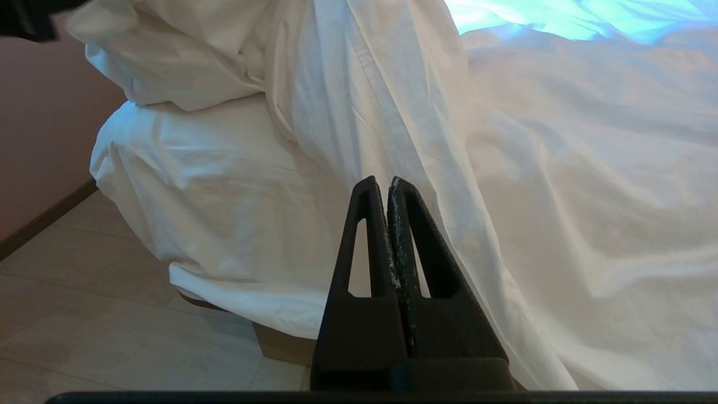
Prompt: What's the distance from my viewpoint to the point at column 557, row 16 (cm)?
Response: I'd say 64.2cm.

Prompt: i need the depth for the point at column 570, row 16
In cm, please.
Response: That's 65.3cm.

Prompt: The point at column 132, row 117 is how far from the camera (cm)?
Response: 48.2cm.

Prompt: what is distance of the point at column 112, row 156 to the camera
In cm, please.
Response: 48.7cm, roughly.

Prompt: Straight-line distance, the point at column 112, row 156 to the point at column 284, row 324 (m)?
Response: Somewhere around 0.328m.

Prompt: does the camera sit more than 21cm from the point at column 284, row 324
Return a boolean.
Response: True

